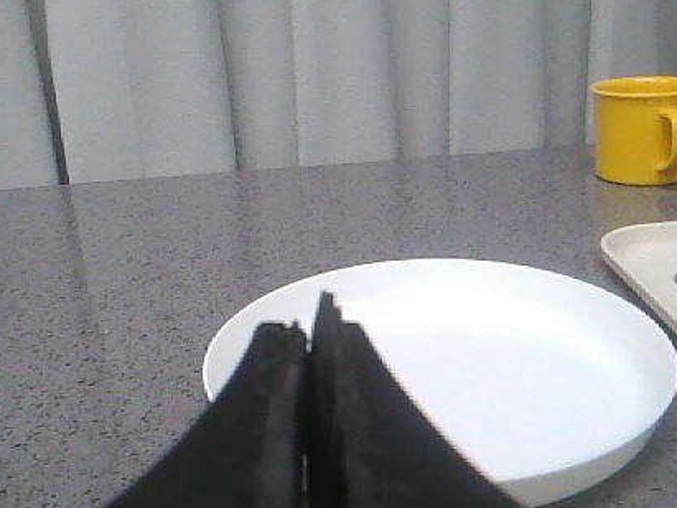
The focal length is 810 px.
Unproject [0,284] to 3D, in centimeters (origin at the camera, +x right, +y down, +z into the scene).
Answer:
(-20.7, 1.9, 49.3)

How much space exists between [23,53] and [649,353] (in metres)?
0.56

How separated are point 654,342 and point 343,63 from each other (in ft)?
1.39

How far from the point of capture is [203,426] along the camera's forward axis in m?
0.09

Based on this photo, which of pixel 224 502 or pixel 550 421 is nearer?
pixel 224 502

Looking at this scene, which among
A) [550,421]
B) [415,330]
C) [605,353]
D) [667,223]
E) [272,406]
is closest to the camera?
[272,406]

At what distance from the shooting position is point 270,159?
0.73 m

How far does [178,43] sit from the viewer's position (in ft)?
2.21

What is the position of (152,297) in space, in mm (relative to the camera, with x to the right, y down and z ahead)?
(-105, 25, 456)

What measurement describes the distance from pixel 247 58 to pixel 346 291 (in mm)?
349

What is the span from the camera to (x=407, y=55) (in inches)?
27.54

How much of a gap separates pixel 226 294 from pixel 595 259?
0.688ft

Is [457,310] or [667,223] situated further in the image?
[667,223]

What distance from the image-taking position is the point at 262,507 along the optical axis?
0.237 ft

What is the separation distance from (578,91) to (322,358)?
661 mm

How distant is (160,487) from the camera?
7.5cm

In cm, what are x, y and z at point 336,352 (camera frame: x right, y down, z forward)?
(0.0, 1.3, 10.8)

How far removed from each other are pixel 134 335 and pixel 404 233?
0.20 meters

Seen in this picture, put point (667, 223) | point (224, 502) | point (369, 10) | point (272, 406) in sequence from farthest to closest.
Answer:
point (369, 10) > point (667, 223) > point (272, 406) > point (224, 502)

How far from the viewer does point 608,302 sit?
36.6cm

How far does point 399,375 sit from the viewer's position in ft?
1.16

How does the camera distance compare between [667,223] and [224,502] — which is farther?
[667,223]

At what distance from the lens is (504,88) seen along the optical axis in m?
0.70
